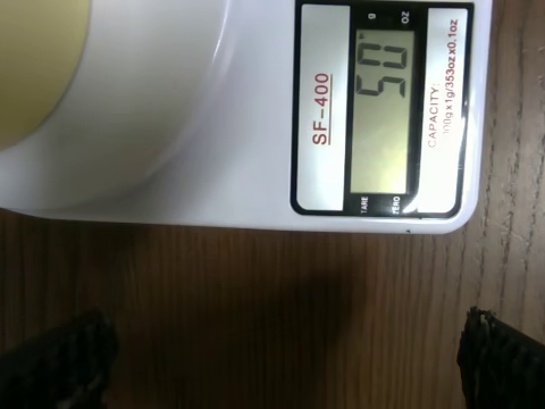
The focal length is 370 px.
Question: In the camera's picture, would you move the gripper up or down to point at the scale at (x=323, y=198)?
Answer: up

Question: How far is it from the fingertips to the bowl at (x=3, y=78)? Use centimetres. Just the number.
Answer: 8.9

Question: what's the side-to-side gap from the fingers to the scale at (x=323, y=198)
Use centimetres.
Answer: right 1.1

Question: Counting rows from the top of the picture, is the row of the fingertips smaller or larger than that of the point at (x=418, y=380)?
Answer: smaller

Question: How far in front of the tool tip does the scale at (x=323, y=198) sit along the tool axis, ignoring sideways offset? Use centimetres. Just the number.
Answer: 3.9

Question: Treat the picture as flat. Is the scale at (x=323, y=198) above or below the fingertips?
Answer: above

